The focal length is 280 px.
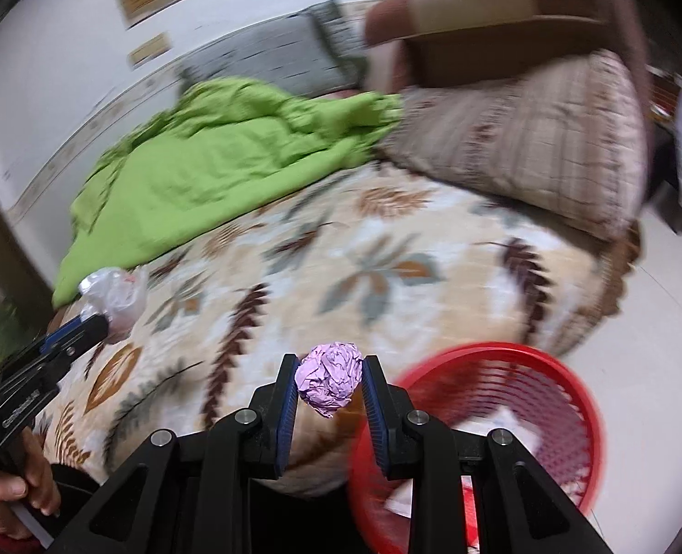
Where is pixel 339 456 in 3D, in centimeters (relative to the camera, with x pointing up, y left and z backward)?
(-17.5, 0.0, -23.6)

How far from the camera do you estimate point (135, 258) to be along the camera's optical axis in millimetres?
638

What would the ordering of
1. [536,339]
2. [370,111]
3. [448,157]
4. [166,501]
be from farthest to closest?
[370,111]
[448,157]
[536,339]
[166,501]

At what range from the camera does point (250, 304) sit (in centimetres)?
37.3

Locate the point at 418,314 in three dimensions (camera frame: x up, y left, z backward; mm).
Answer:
(-39, -81, -287)

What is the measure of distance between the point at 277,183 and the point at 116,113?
0.836m

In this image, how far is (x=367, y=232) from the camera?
0.428 m

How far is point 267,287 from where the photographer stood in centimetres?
39.2

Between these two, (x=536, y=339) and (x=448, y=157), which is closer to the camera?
(x=536, y=339)

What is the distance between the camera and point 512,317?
257 millimetres

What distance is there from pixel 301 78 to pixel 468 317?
0.919 m

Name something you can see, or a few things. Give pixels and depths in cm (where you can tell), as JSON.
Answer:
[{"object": "purple paper ball", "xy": [330, 378], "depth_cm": 10.7}, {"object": "red mesh basket", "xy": [539, 386]}]

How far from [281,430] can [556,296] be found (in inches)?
12.98

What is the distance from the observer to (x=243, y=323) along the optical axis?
0.347 meters

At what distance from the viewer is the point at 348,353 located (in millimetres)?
113

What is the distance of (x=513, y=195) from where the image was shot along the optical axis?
354 millimetres

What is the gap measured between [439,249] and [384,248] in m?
0.077

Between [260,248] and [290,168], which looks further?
[290,168]
